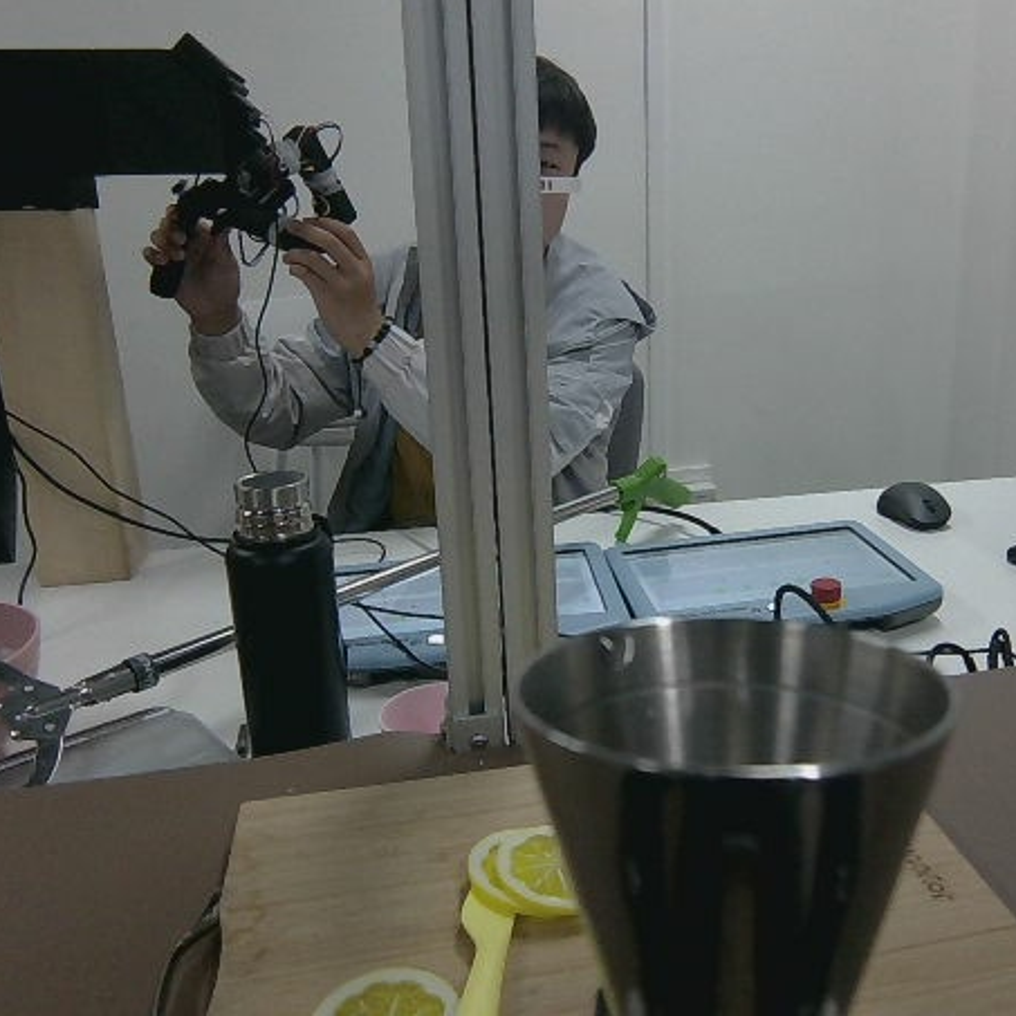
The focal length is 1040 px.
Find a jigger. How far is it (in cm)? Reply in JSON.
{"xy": [694, 882], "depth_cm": 14.0}
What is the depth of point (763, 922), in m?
0.141
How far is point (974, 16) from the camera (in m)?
2.465
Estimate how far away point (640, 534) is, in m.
1.200
